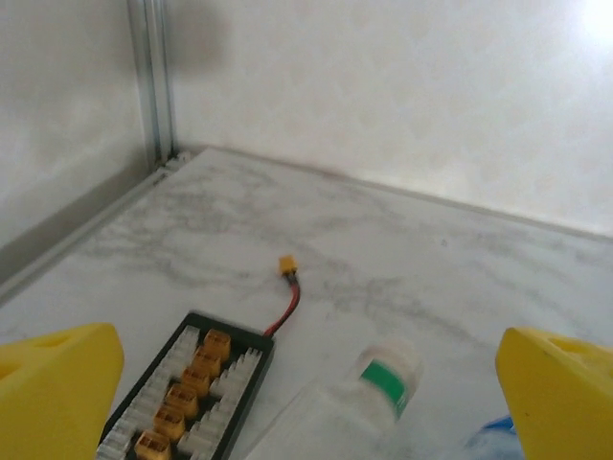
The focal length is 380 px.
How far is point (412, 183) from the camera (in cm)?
49.2
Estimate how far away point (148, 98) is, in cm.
49.4
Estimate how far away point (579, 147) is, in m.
0.41
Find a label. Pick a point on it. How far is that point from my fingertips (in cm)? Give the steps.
Where the fingertips would meet: pixel (309, 345), depth ≈ 9.5 cm
Label: pixel (377, 373), depth ≈ 22.1 cm
Forward = object depth - fingertip depth = 22.1 - 9.5 = 12.6 cm
Right of the fingertips ≈ 4.2 cm
Down from the fingertips ≈ 5.6 cm
Distance = √(forward² + right² + down²) = √(12.6² + 4.2² + 5.6²) = 14.4 cm
